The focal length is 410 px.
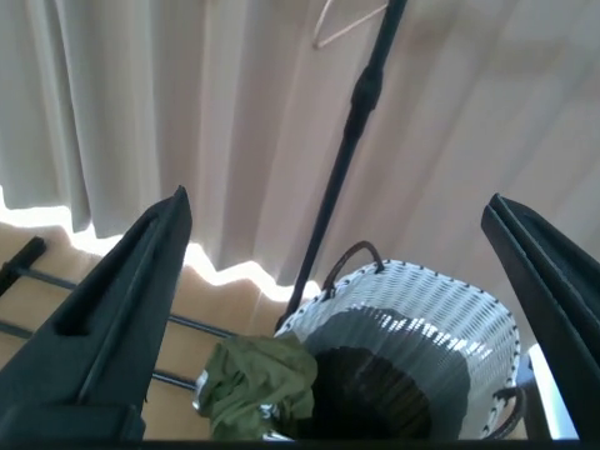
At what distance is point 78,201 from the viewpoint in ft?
3.561

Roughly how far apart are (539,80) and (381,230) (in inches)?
18.64

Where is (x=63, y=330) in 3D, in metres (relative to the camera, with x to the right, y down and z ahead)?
(-0.069, 0.031, 0.120)

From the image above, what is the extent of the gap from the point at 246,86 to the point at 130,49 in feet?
0.756

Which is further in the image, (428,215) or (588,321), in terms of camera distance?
(428,215)

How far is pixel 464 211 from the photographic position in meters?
0.992

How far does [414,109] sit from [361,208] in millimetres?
277

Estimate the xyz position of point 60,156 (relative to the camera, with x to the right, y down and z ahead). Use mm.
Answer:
(-574, -164, 998)

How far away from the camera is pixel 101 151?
0.960 m

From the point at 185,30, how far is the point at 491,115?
617mm

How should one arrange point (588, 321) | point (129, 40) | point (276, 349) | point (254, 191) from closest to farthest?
1. point (588, 321)
2. point (276, 349)
3. point (129, 40)
4. point (254, 191)

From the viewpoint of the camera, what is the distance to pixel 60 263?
1078 mm

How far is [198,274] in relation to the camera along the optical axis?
3.732 ft

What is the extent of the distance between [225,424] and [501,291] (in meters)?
0.918

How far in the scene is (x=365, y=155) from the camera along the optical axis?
91.1 centimetres

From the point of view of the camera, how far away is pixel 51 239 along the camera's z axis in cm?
111.8

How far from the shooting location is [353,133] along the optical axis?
0.529m

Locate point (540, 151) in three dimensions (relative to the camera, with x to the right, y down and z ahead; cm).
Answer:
(51.6, -15.7, 86.3)

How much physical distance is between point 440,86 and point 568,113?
0.264 metres

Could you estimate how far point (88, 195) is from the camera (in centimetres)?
107.4

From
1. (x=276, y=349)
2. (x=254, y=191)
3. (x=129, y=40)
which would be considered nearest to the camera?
(x=276, y=349)

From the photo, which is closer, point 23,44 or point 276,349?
point 276,349

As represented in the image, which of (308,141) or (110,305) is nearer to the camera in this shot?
(110,305)
